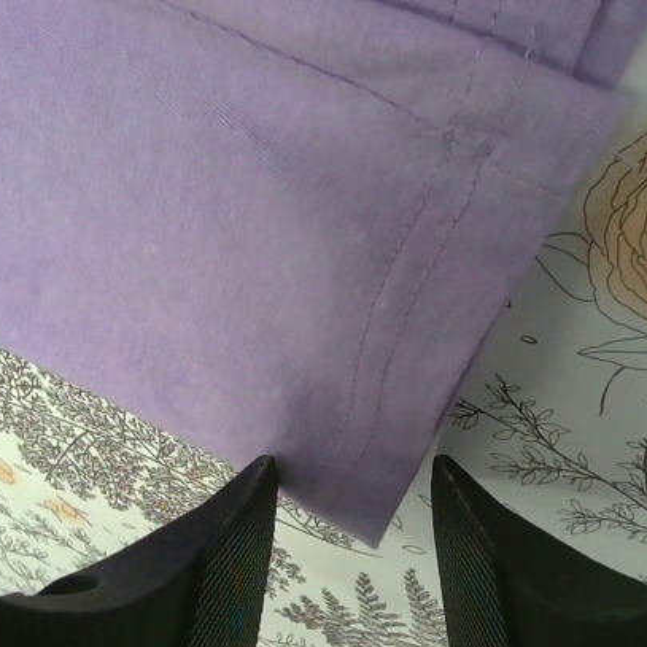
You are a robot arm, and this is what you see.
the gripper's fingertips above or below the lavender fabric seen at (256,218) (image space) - Below.
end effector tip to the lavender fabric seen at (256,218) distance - 6.2 centimeters.
